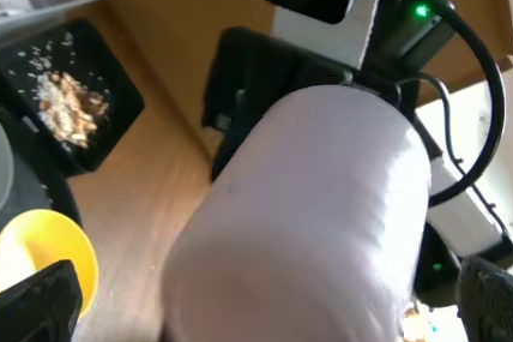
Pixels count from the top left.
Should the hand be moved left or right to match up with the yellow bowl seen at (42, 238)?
left
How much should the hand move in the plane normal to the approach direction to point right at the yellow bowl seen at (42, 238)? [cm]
25.1 centimeters left, then 21.0 centimeters down
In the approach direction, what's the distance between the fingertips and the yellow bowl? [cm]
26.3 centimeters
